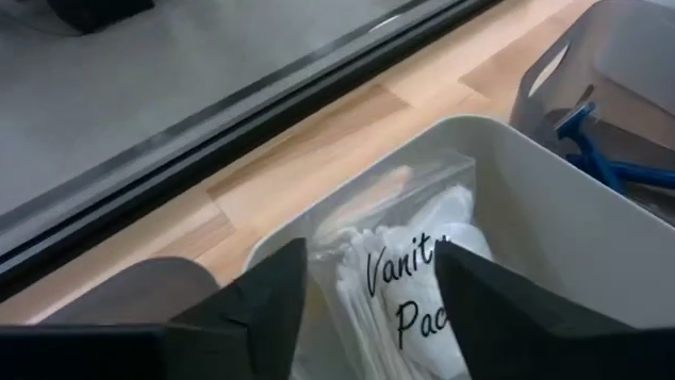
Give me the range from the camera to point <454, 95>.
Point <454, 95> sits about 321 millimetres away.

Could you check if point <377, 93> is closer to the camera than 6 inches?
no

